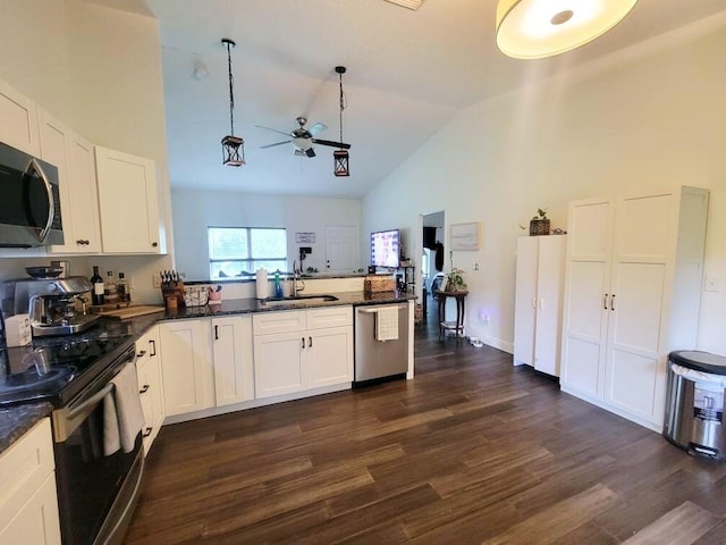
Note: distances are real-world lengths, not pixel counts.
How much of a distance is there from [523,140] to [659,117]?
1.43 m

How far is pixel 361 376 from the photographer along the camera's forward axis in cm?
330

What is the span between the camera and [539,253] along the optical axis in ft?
11.5

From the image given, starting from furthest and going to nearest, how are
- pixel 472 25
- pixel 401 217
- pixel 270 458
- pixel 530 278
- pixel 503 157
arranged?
pixel 401 217, pixel 503 157, pixel 530 278, pixel 472 25, pixel 270 458

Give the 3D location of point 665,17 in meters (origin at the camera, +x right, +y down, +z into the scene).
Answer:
(2.40, -2.02, 2.54)

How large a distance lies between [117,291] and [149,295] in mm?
236

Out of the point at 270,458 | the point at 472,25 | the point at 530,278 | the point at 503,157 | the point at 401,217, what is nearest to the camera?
the point at 270,458

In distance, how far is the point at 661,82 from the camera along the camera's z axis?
2793 mm

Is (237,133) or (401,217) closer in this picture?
(237,133)

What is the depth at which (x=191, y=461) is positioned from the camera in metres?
2.22

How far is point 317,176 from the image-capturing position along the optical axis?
694 centimetres

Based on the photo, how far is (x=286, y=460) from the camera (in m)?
2.24

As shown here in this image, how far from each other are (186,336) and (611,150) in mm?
4325

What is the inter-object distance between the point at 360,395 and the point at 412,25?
345 cm

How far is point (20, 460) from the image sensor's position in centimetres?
98

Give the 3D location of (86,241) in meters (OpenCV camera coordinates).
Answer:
(-1.86, -0.21, 2.16)

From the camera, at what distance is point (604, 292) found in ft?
9.39

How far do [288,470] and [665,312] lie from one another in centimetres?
302

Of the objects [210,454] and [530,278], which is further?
[530,278]

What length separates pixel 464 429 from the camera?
2.57m

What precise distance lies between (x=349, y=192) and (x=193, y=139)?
3.88m

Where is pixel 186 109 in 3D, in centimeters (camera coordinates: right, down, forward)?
(-241, -222, 437)

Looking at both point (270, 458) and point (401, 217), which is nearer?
point (270, 458)
